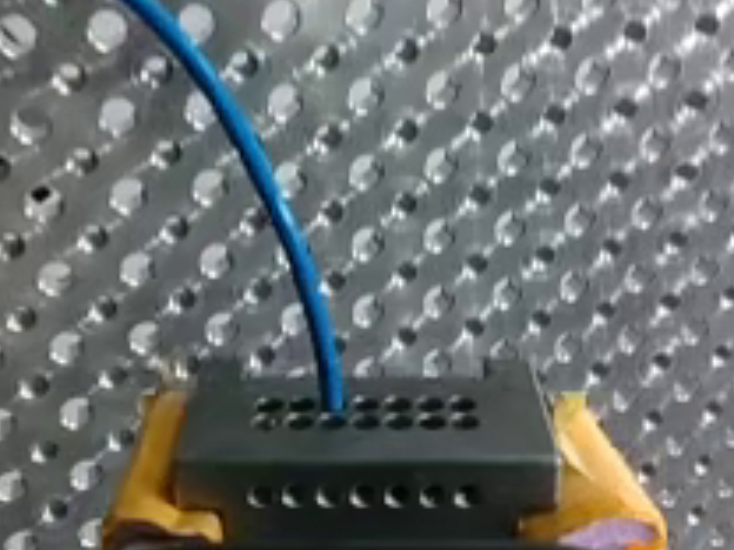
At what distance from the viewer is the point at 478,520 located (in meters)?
0.115

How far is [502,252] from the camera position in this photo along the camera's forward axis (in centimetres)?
29.2

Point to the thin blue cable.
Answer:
[227,111]

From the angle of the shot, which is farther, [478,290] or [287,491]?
[478,290]

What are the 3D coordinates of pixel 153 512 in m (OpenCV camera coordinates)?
(-0.023, 0.025, 0.113)

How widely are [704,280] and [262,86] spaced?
0.144 m

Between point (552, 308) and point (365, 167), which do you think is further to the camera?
point (552, 308)

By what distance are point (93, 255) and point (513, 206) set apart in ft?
0.364

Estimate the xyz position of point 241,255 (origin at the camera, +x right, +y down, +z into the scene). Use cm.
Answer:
(-3.2, -0.5, 27.3)

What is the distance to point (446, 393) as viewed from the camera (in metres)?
0.124

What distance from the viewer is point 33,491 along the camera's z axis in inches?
11.37

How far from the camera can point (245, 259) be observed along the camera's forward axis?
0.899 feet

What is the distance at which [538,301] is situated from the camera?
0.989 feet

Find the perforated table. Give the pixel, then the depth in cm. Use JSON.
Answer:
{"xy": [654, 181], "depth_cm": 29.4}

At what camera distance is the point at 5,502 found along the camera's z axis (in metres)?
0.288

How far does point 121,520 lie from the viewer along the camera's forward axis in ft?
0.370

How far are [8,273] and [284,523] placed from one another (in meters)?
0.168

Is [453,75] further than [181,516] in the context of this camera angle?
Yes
